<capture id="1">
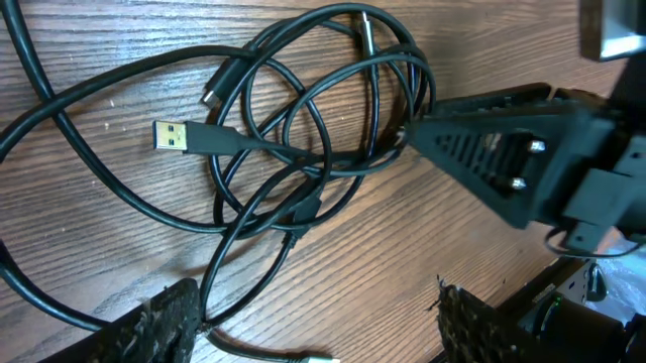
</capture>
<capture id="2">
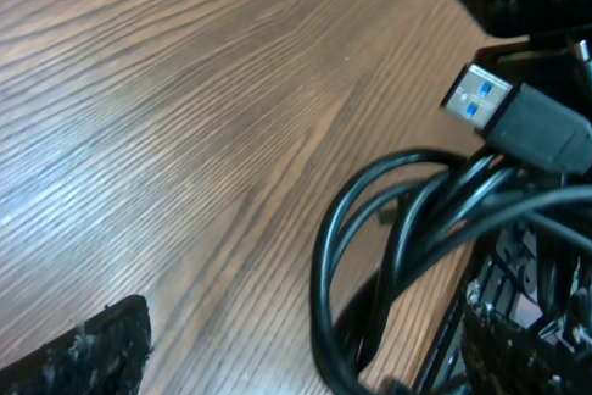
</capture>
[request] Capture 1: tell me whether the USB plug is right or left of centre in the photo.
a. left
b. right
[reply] a
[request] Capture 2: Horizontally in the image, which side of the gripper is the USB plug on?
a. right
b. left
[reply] a
